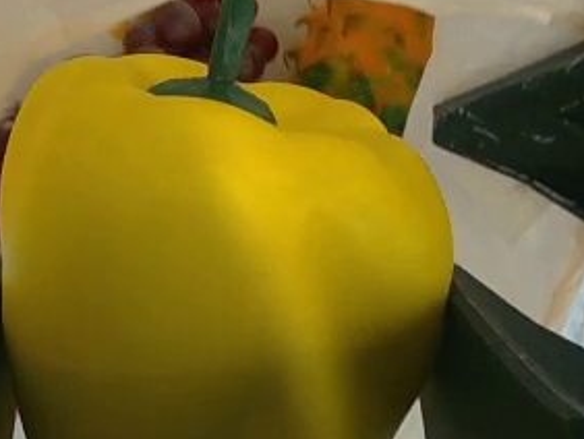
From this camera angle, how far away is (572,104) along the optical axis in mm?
206

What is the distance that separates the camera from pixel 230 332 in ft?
0.354

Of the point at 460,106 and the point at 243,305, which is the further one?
the point at 460,106

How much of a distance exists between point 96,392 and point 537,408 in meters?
0.058

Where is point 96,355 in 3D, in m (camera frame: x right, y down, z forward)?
(-0.027, 0.019, 0.111)

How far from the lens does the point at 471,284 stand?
133mm

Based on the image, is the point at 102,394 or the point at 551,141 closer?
the point at 102,394

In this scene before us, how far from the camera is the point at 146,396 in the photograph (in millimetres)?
111

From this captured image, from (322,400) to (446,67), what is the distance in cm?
13.7

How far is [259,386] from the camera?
0.366 ft

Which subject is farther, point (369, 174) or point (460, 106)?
point (460, 106)

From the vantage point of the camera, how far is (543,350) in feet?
0.342

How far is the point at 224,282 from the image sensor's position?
0.347 feet

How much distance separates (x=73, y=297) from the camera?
109 millimetres

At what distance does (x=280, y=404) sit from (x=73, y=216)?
38mm

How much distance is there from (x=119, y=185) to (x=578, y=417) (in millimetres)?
60

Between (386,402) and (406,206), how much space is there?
0.099 ft

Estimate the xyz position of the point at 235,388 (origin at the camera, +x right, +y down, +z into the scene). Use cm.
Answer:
(-0.8, 2.3, 11.1)

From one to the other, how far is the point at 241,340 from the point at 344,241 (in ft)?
0.064

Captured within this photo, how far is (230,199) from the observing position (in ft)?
0.343

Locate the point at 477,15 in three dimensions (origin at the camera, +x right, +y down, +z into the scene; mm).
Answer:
(46, -51, 202)
